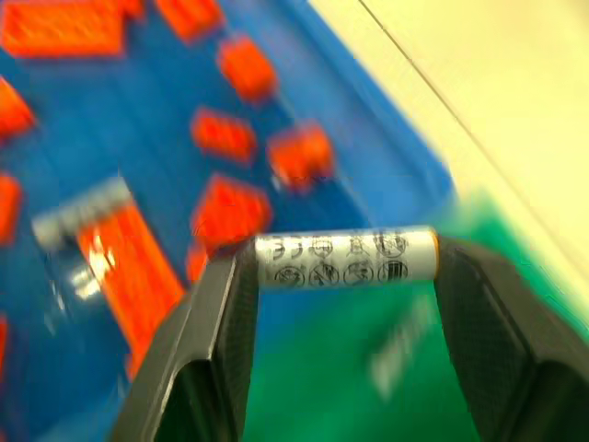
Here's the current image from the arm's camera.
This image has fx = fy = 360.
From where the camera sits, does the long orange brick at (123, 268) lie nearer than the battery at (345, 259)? No
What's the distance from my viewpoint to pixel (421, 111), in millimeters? ~218 mm
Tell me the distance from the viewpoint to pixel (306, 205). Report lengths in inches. ~7.7 in
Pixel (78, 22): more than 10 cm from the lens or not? Yes
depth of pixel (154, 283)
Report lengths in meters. ~0.183 m
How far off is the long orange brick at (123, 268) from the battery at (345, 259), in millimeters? ~137 mm
